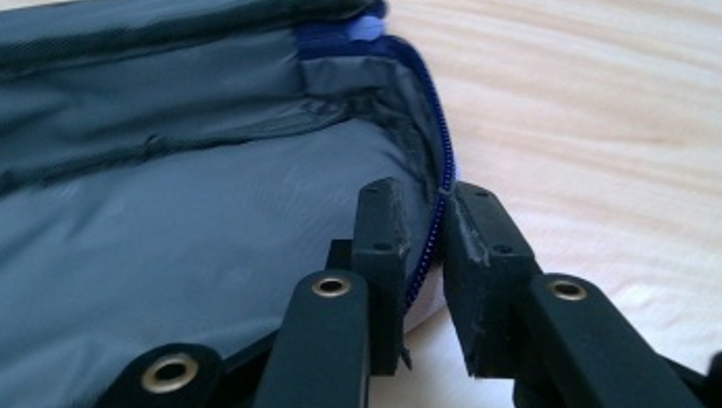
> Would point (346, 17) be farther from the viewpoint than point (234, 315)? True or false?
true
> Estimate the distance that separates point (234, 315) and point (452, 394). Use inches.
~2.6 inches
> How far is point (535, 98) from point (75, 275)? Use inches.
~7.3 inches
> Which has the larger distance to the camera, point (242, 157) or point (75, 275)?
point (242, 157)
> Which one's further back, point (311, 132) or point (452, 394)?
point (311, 132)
